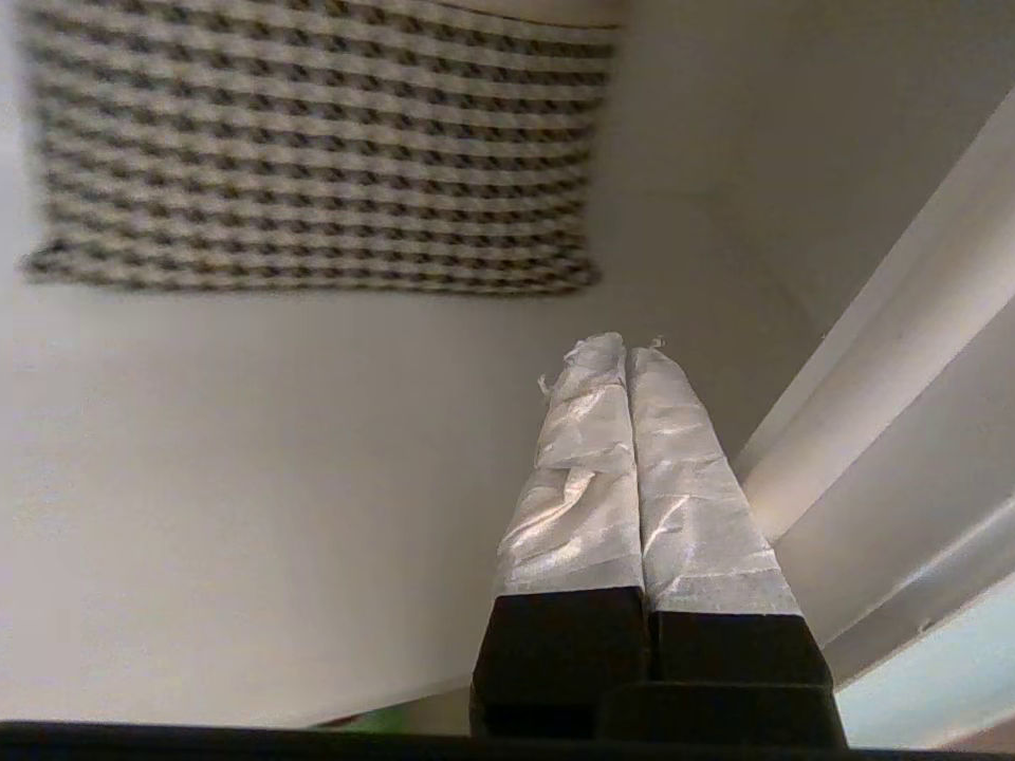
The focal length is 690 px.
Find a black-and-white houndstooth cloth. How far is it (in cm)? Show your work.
Pixel: (321, 148)
Edges: (34, 149), (592, 149)
Size in pixels = 592 - 34 = 558 px
Real size ≈ 45.4 cm
Depth = focal length * real size / size in pixels = 690 * 45.4 / 558 = 56.1 cm
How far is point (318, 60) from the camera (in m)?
0.532
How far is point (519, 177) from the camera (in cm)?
63.3
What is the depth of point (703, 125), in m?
0.844
